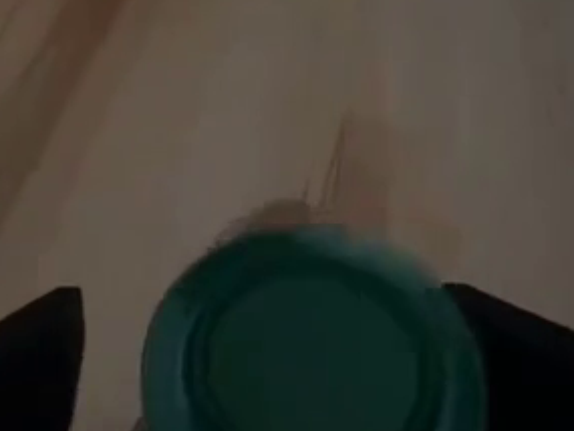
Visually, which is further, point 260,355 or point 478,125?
point 478,125

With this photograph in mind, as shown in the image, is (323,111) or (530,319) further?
(323,111)

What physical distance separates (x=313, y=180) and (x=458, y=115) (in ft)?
0.237

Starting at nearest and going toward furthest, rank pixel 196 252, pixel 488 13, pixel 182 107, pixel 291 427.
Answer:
pixel 291 427, pixel 196 252, pixel 182 107, pixel 488 13

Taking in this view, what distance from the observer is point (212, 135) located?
0.261 metres

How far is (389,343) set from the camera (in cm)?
9.3

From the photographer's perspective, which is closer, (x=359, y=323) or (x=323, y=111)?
(x=359, y=323)

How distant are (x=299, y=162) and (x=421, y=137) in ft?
0.171

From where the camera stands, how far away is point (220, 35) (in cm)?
30.0

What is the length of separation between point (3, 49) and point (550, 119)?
24.0 centimetres

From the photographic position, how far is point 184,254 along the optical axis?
22.5cm

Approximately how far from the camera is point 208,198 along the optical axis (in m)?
0.242

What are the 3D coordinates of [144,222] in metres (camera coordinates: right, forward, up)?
(-0.052, 0.232, -0.003)

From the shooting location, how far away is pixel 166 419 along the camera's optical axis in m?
0.088

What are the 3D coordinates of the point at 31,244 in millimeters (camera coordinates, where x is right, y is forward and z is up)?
(-91, 222, -10)

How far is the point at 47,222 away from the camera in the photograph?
228mm

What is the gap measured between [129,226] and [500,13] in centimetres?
21.0

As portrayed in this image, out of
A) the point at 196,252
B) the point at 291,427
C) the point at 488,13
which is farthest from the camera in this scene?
the point at 488,13

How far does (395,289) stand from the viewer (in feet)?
0.316

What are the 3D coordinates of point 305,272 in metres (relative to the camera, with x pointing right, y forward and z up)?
(0.002, 0.098, -0.008)

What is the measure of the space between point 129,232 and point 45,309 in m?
0.141

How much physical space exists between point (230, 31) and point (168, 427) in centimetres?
24.4

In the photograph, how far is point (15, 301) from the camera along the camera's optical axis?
208mm
